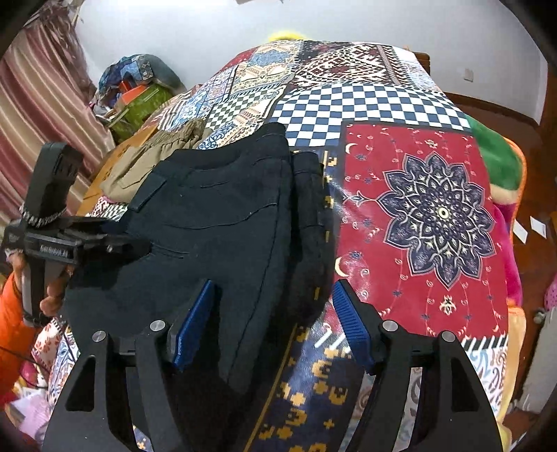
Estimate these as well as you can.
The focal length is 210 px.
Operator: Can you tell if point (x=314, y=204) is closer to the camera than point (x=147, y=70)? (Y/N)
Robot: Y
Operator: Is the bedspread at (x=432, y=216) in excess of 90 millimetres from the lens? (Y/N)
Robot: Y
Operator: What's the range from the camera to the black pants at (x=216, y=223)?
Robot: 151 millimetres
